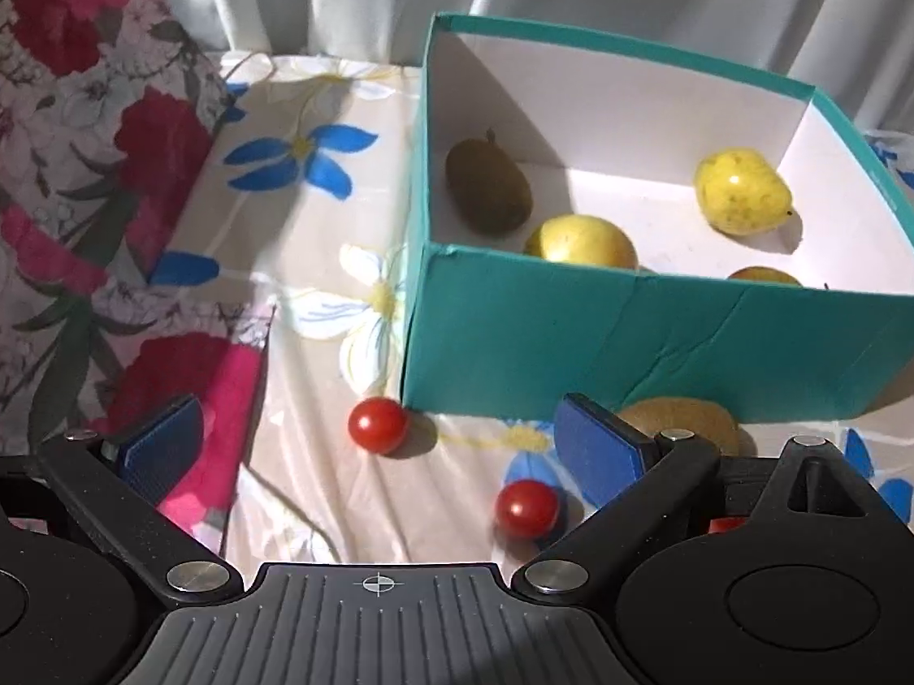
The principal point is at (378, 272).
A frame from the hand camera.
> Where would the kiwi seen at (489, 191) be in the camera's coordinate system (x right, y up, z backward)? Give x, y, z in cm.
(6.7, 3.6, -35.1)
